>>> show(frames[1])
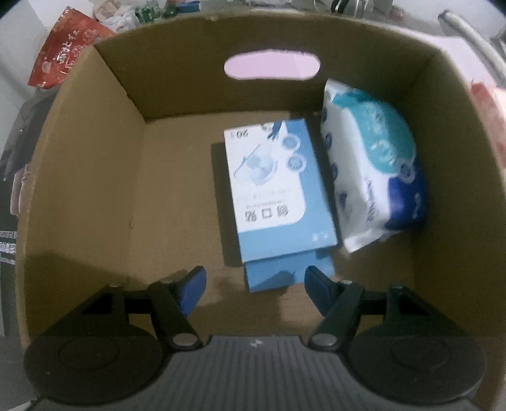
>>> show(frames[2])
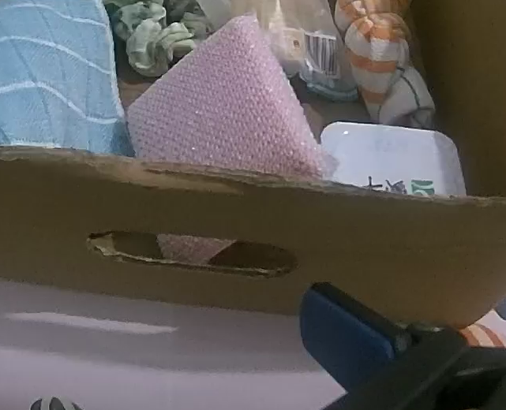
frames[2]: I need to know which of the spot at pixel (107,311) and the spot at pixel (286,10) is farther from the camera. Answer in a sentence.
From the camera's viewpoint, the farther of the spot at pixel (107,311) and the spot at pixel (286,10) is the spot at pixel (286,10).
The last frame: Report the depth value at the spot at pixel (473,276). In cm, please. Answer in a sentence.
The distance between the camera and the spot at pixel (473,276) comes out to 22.7 centimetres.
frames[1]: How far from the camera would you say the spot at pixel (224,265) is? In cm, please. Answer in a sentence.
Relative to the camera, the spot at pixel (224,265) sits at a depth of 19.0 centimetres.
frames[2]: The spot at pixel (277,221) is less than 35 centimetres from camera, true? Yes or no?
yes
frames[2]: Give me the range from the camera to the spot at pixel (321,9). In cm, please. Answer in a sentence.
The spot at pixel (321,9) is at a depth of 32.2 centimetres.
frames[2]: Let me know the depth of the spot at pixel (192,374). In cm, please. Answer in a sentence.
From where the picture was taken, the spot at pixel (192,374) is about 26.2 centimetres away.
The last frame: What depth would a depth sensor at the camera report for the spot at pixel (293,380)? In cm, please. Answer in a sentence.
The camera sees the spot at pixel (293,380) at a depth of 26.3 centimetres.
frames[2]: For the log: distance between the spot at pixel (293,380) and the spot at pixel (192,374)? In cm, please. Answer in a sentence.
From the spot at pixel (293,380) to the spot at pixel (192,374) it is 4.6 centimetres.
